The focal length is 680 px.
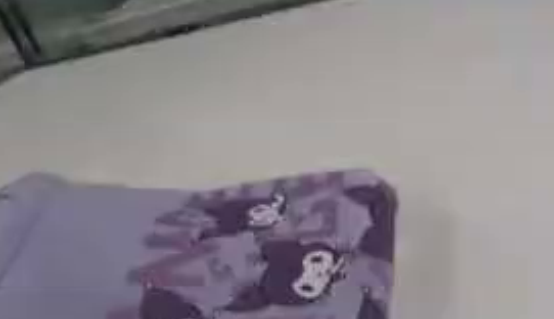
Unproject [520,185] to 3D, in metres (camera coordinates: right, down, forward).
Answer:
(0.114, 0.012, 0.317)

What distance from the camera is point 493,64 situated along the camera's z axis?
43.6 cm

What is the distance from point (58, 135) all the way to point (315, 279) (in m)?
0.421

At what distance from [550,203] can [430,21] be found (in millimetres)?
273

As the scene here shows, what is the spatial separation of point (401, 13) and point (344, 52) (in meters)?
0.068

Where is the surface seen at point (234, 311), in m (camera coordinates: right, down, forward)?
(-0.018, 0.062, 0.273)

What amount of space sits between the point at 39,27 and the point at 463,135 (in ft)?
3.284

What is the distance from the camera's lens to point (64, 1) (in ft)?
4.164

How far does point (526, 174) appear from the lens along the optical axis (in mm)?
322

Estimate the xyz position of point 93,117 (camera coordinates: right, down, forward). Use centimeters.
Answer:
(-17.0, -3.8, 63.0)

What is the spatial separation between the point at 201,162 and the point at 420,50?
7.01 inches

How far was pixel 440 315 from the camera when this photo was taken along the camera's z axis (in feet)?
0.859

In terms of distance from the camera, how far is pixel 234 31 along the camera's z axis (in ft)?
2.311

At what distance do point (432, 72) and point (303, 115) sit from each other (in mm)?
91

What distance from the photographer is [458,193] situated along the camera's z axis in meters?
0.330

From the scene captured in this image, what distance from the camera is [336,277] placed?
0.883 ft

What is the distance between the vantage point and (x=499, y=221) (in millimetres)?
299

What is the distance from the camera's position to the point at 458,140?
0.372 metres
